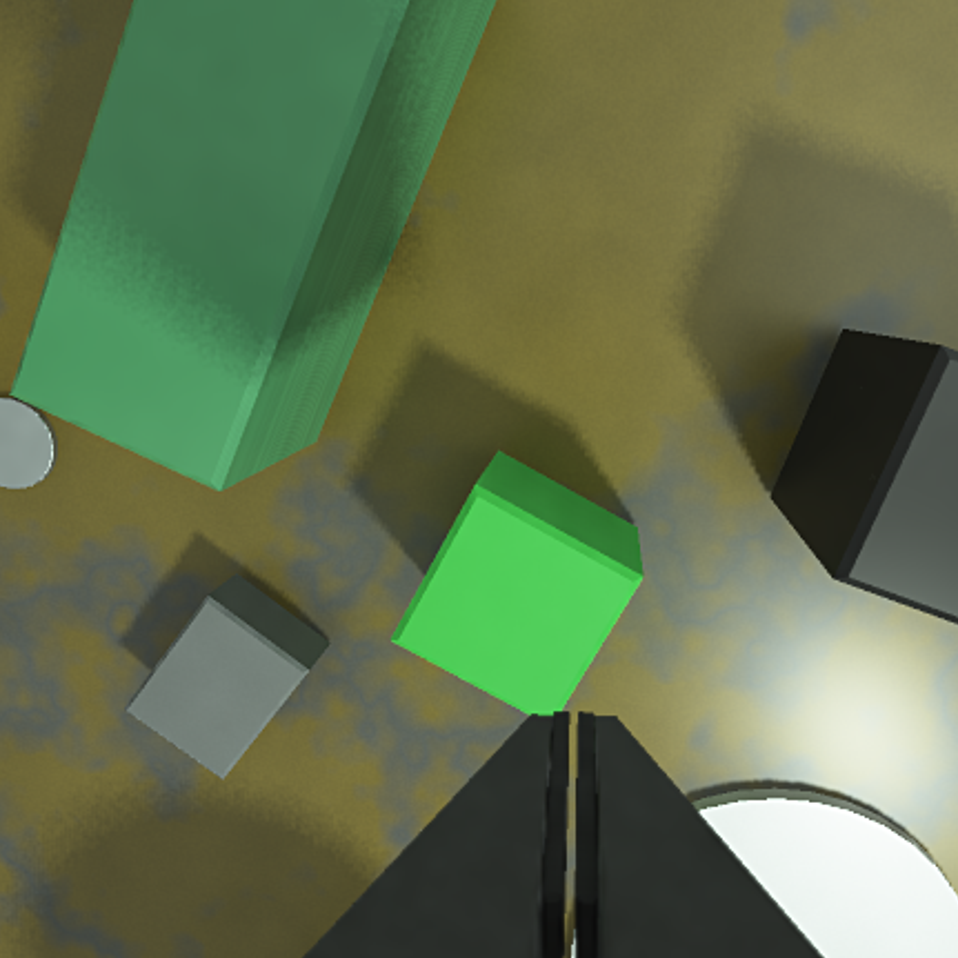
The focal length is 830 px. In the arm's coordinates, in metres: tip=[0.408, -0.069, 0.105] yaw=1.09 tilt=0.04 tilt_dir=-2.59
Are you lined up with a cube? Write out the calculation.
Cube: pixel (523, 587)
Going straight down, the gripper lands at: (584, 597)
Offset right in the picture ≈ -0.011 m
Offset up in the picture ≈ 0.001 m
Picture right, in the arm's axes = (cos(yaw), sin(yaw)) = (cos(1.09), sin(1.09)) = (0.462, 0.887)
Picture up, in the arm's axes = (-sin(yaw), cos(yaw)) = (-0.887, 0.462)
Move = offset right × picture right + offset up × picture up = -0.011 × (0.462, 0.887) + 0.001 × (-0.887, 0.462) = (-0.006, -0.009) m
Target = tip + move = (0.408, -0.069) + (-0.006, -0.009) = (0.402, -0.078) m
Distance to move = √((-0.006)² + (-0.009)²) = 0.011 m
Lined up (within 0.02 m)? 0.011 < 0.02, so yes
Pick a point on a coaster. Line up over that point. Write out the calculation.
Coaster: pixel (852, 892)
Going straight down, the gripper lands at: (584, 597)
Offset right in the picture ≈ 0.062 m
Offset up in the picture ≈ -0.079 m
Picture right, in the arm's axes = (cos(yaw), sin(yaw)) = (cos(1.09), sin(1.09)) = (0.462, 0.887)
Picture up, in the arm's axes = (-sin(yaw), cos(yaw)) = (-0.887, 0.462)
Move = offset right × picture right + offset up × picture up = 0.062 × (0.462, 0.887) + (-0.079) × (-0.887, 0.462) = (0.099, 0.018) m
Target = tip + move = (0.408, -0.069) + (0.099, 0.018) = (0.507, -0.051) m
Distance to move = √(0.099² + 0.018²) = 0.101 m
Already lined up (within 0.02 m)? 0.101 ≥ 0.02, so no
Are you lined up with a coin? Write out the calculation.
Coin: pixel (10, 443)
Going straight down, the gripper lands at: (584, 597)
Offset right in the picture ≈ -0.125 m
Offset up in the picture ≈ 0.018 m
Picture right, in the arm's axes = (cos(yaw), sin(yaw)) = (cos(1.09), sin(1.09)) = (0.462, 0.887)
Picture up, in the arm's axes = (-sin(yaw), cos(yaw)) = (-0.887, 0.462)
Move = offset right × picture right + offset up × picture up = -0.125 × (0.462, 0.887) + 0.018 × (-0.887, 0.462) = (-0.074, -0.103) m
Target = tip + move = (0.408, -0.069) + (-0.074, -0.103) = (0.334, -0.172) m
Distance to move = √((-0.074)² + (-0.103)²) = 0.127 m
Lined up (within 0.02 m)? 0.127 ≥ 0.02, so no
